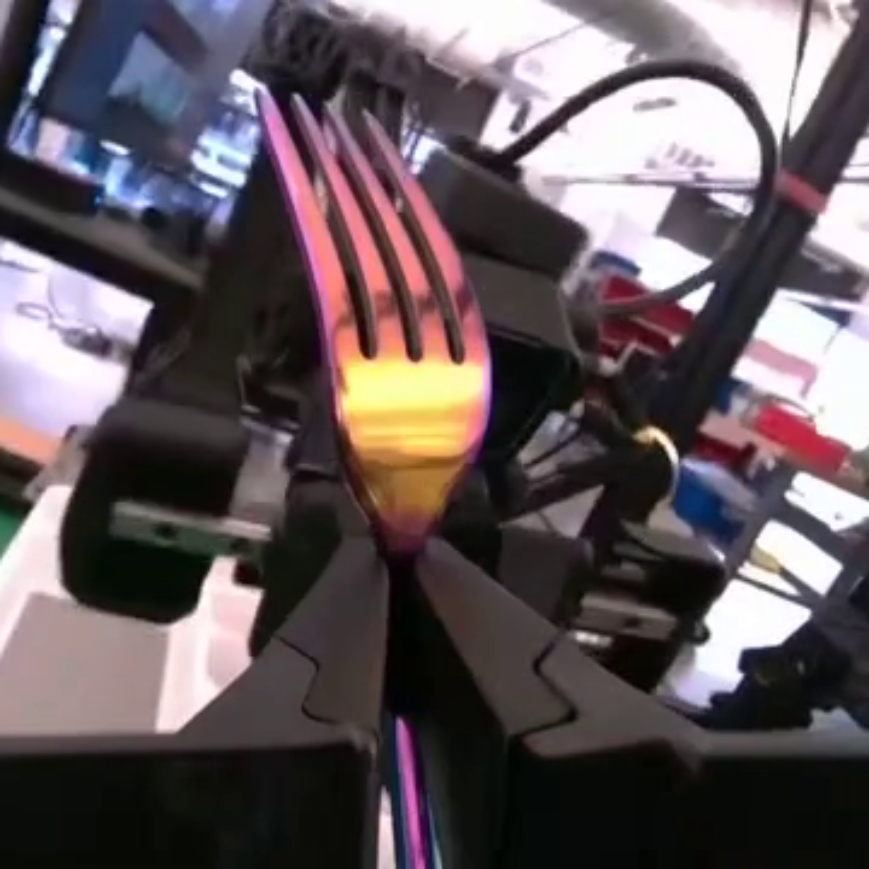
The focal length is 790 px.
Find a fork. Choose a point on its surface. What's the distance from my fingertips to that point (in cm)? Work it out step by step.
Where the fingertips would meet: pixel (407, 581), depth ≈ 11.0 cm
Fork: pixel (401, 324), depth ≈ 10.1 cm
Forward = object depth - fingertip depth = 10.1 - 11.0 = -0.9 cm
Right of the fingertips ≈ -0.2 cm
Down from the fingertips ≈ -3.5 cm
Straight-line distance = √(forward² + right² + down²) = √((-0.9)² + (-0.2)² + (-3.5)²) = 3.6 cm
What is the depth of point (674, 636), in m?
0.23
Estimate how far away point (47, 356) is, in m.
3.91
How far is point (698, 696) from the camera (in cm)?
82.8
